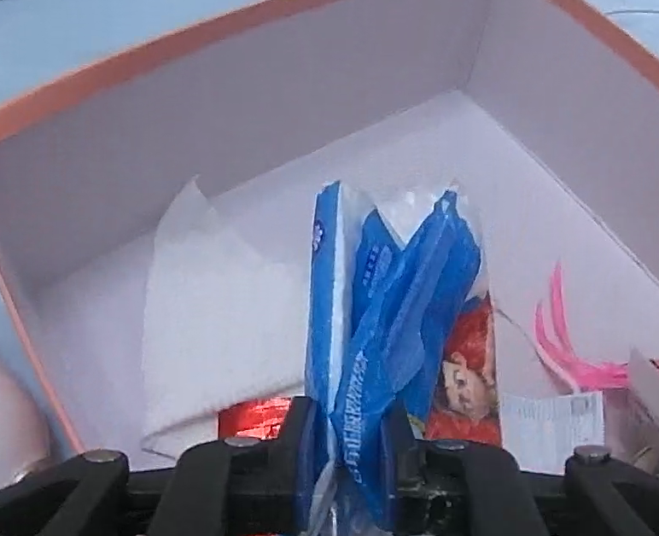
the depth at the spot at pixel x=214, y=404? 27.0 centimetres, roughly.
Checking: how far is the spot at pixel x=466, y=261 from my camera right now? Looks like 18.5 centimetres.
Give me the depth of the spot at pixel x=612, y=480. 8.6 centimetres from the camera.
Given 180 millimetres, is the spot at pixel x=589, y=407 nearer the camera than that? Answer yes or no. no
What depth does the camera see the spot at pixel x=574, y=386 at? Somewhere near 29.2 centimetres.
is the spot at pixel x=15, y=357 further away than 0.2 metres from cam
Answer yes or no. yes
